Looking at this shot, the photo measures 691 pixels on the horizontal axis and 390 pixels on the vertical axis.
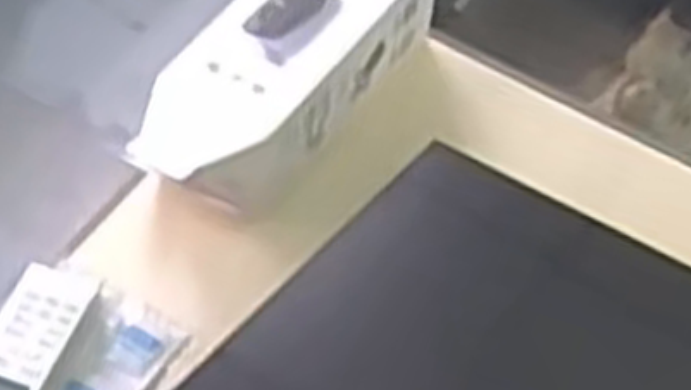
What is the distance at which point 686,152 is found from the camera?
1.719 m

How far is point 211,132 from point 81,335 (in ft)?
0.455

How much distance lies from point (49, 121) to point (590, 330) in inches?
70.86

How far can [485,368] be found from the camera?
250.6cm

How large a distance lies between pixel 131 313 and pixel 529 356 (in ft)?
5.766

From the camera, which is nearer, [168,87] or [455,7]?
[168,87]

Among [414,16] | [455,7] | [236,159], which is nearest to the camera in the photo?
[236,159]

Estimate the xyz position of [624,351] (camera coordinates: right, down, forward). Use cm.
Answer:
(51.0, 28.5, 247.9)

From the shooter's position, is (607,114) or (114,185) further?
(607,114)

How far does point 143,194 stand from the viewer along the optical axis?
0.871 metres

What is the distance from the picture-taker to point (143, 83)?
2.740ft

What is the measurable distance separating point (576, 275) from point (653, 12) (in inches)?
32.81

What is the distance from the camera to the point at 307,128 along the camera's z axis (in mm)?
848

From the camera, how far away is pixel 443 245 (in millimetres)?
2480

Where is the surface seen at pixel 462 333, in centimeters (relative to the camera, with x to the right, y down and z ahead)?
(21.5, 25.5, 250.8)

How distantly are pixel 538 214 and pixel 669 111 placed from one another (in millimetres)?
752

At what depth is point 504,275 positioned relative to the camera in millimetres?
2484

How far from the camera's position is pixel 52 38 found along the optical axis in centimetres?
83.5

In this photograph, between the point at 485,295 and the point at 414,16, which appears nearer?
the point at 414,16

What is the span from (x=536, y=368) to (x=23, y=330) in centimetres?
181.8

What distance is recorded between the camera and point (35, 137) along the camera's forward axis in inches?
32.24

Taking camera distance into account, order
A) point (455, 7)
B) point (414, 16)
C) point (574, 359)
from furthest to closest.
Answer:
point (574, 359) → point (455, 7) → point (414, 16)

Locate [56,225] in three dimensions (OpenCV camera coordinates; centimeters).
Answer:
(-17.0, 1.8, 81.5)
